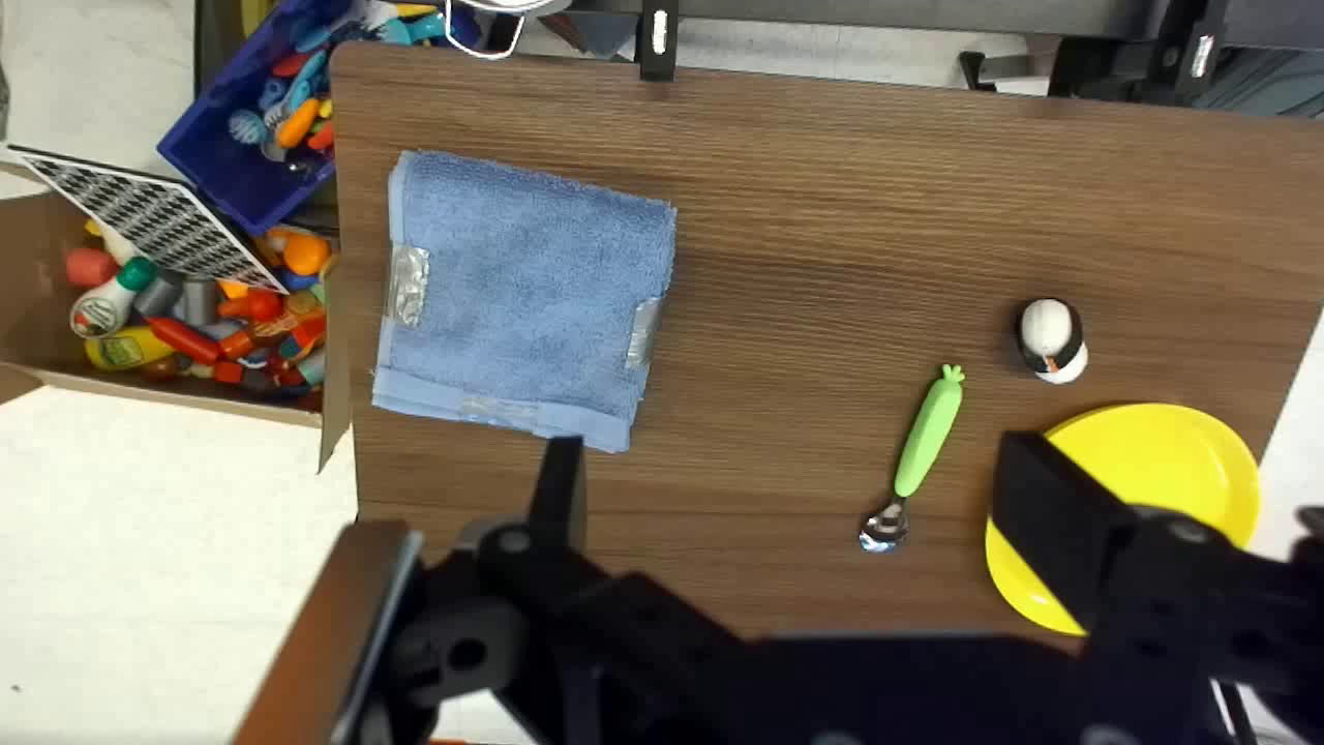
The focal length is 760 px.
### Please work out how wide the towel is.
17.1cm

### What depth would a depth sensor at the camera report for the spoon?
51.1cm

